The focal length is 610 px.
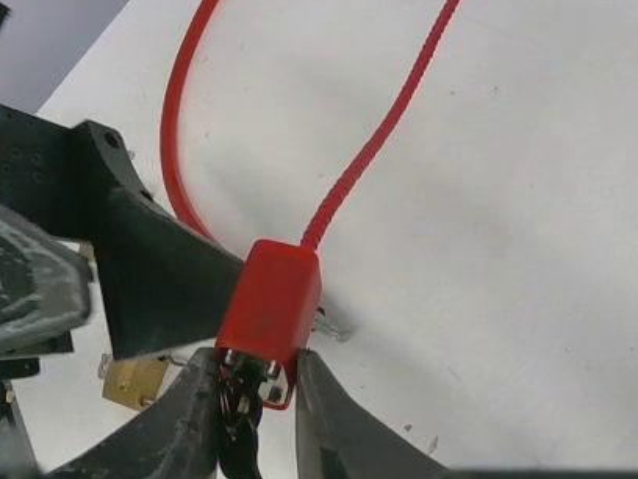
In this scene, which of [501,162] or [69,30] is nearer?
[501,162]

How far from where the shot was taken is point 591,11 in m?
0.38

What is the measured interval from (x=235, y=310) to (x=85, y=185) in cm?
13.6

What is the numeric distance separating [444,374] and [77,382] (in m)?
0.29

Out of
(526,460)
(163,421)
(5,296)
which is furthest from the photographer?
(526,460)

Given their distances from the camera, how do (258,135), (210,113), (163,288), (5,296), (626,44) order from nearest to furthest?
1. (5,296)
2. (163,288)
3. (626,44)
4. (258,135)
5. (210,113)

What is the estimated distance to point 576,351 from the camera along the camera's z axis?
0.29m

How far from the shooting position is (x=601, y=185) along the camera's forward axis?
0.32 meters

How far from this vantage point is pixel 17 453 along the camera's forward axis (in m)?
0.46

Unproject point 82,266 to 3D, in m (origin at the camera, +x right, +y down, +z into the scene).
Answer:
(-0.048, 0.005, 0.120)

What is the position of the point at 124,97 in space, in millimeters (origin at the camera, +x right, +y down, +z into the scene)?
(-197, -142, 610)

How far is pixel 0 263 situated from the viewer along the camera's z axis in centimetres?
12.4

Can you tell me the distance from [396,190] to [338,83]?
0.12 meters

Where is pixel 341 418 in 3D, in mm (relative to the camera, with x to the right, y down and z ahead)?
(4, 29, 97)

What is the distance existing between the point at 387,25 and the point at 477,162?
15.0 cm

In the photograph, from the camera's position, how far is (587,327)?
0.964 ft

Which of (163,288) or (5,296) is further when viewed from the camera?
(163,288)

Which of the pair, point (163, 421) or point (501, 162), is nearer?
point (163, 421)

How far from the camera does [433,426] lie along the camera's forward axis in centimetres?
30.6

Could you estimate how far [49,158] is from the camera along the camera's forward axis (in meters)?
0.23

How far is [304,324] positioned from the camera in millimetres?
142

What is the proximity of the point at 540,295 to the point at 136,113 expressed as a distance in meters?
0.42
